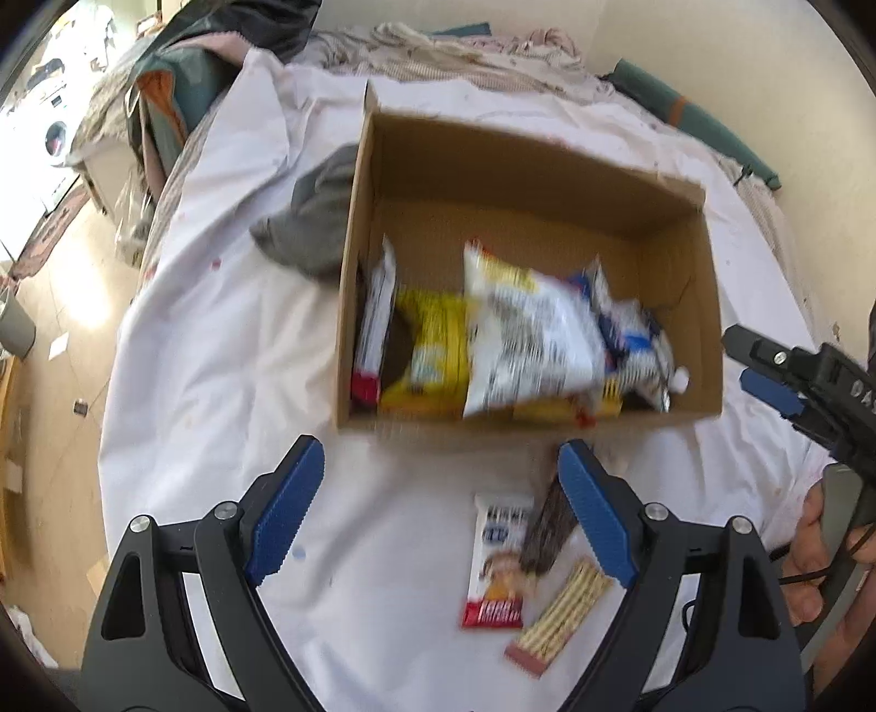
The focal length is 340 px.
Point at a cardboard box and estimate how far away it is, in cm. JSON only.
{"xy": [433, 184], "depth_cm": 24.1}
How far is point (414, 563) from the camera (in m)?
0.191
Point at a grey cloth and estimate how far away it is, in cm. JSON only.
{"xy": [305, 236], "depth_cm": 26.5}
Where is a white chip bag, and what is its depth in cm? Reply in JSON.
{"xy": [536, 342], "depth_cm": 15.6}
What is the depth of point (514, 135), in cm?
17.8
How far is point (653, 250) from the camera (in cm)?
28.0
